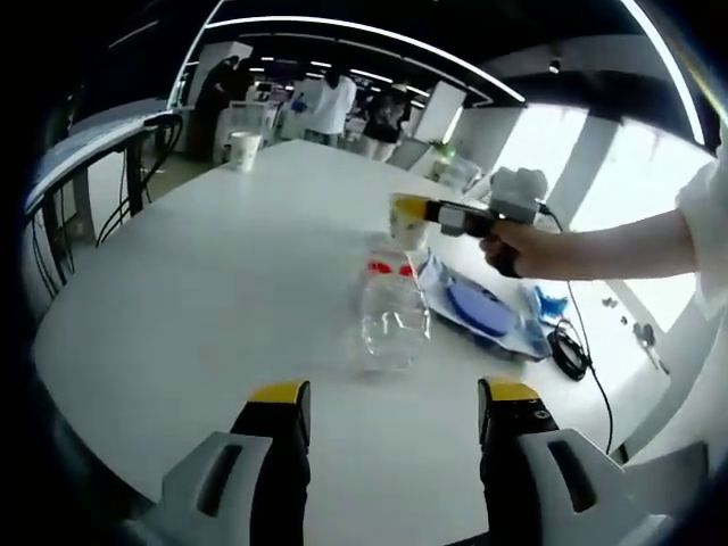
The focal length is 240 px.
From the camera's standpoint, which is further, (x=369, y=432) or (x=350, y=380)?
(x=350, y=380)

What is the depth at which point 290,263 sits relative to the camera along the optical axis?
0.257 meters

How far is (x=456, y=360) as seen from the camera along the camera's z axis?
0.759 feet

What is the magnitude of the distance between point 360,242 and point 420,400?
0.237 metres

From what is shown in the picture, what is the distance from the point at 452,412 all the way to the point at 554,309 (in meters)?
0.367

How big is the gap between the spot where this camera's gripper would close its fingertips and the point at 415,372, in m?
0.089

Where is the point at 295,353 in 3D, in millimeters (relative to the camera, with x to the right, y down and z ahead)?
(-72, 57, 175)

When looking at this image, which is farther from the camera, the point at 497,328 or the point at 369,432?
the point at 497,328

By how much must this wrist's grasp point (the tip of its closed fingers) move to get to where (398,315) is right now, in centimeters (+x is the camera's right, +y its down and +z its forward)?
(1.1, -2.4, 6.1)

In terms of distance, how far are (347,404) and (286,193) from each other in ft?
1.246

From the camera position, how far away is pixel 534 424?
0.212 feet

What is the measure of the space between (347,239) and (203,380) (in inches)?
10.41

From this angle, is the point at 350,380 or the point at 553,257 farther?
the point at 553,257

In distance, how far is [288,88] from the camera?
7.443 feet

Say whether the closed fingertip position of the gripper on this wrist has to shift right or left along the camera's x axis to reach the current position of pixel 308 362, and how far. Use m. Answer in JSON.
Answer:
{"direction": "left", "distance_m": 0.058}

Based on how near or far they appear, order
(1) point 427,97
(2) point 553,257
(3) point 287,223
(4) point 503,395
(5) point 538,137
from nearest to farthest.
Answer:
(4) point 503,395 < (2) point 553,257 < (3) point 287,223 < (5) point 538,137 < (1) point 427,97

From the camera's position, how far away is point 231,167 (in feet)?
1.353

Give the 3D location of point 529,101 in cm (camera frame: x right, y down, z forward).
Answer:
(261.0, -328.4, 292.4)

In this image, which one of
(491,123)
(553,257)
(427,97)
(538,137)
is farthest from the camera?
(427,97)

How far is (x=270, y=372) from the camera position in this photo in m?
0.153

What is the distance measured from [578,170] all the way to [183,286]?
356.4 cm

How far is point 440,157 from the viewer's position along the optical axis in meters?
3.115

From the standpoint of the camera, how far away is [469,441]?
159mm

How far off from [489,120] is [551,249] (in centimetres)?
561.1

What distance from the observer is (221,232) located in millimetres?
248

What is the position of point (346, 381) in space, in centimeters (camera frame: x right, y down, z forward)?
(-3.1, 7.7, 17.2)

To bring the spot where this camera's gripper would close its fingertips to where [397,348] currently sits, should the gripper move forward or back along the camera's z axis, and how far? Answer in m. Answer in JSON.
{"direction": "forward", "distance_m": 0.061}
